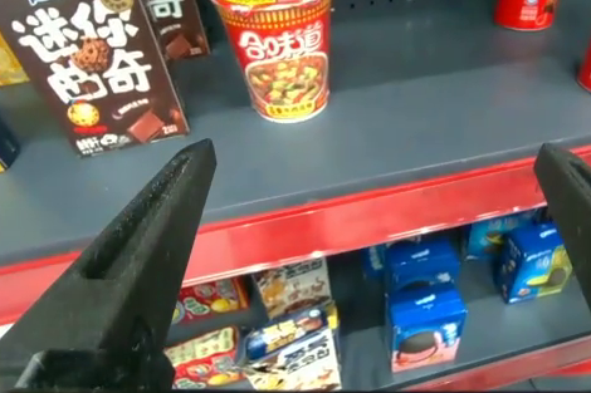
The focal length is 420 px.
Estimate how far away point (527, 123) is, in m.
0.347
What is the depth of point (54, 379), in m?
0.063
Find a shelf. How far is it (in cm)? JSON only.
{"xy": [444, 134], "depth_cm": 33.8}
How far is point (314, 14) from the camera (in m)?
0.292
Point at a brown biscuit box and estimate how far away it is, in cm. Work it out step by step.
Pixel: (73, 54)
Opposite edges: (21, 64), (150, 21)
Apparent span = √((150 − 21)² + (64 − 21)²) = 136 px
True span ≈ 8.8 cm
Distance from the camera = focal length × true span / apparent span = 420 × 8.8 / 136 = 27.2 cm
